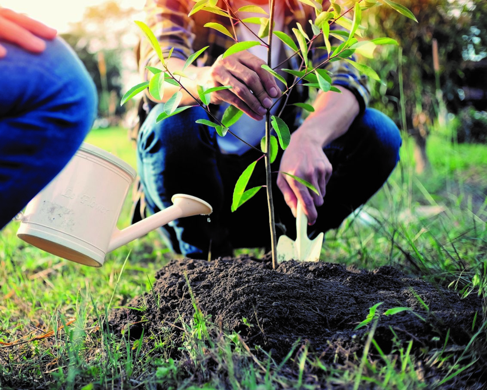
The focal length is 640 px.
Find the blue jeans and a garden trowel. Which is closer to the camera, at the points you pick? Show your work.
Blue jeans: pixel (219, 175), depth ≈ 144.5 cm
Garden trowel: pixel (300, 243), depth ≈ 127.7 cm
Comparison: 127.7 < 144.5
Answer: garden trowel
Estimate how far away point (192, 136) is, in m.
1.376
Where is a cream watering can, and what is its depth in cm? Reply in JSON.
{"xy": [92, 210], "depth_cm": 110.9}
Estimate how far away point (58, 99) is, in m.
0.991
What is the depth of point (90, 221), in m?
1.104
